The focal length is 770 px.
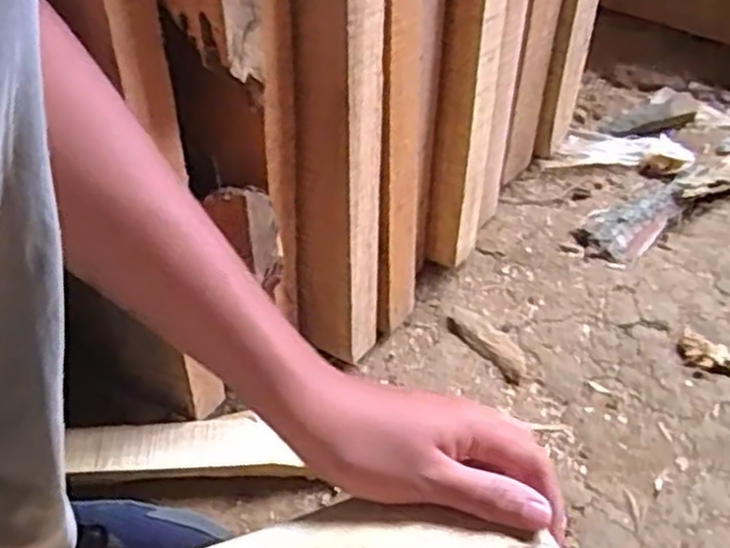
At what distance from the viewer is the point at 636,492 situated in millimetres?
520

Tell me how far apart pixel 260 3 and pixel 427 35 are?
0.483 ft

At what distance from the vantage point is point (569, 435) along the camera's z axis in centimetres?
55.4

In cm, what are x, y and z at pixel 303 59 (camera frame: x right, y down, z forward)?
(-3.6, -12.5, 44.8)

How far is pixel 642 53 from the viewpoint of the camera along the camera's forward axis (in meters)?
0.877

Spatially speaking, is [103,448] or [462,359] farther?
[462,359]

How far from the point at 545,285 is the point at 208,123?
33.7 cm

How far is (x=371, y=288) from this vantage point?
0.572 metres

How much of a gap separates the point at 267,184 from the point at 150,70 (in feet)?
0.348

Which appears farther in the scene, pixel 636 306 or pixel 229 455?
pixel 636 306

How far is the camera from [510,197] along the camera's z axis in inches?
29.02

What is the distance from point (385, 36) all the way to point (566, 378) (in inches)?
11.47

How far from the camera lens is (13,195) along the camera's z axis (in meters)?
0.233

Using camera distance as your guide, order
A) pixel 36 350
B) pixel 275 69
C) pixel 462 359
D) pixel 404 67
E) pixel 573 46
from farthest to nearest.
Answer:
pixel 573 46 > pixel 462 359 > pixel 404 67 > pixel 275 69 > pixel 36 350

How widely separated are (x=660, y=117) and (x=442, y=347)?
1.224 ft

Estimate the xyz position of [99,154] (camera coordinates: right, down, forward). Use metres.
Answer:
(-0.117, -0.053, 0.338)

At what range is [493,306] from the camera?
644 millimetres

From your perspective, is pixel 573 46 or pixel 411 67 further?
pixel 573 46

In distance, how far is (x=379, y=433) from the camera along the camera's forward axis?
1.222 ft

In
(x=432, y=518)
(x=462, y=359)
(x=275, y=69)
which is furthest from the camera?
(x=462, y=359)

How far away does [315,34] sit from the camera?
434 millimetres

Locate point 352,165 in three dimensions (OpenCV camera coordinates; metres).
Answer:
(-0.008, -0.069, 0.488)

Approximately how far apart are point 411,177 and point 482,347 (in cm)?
15.1
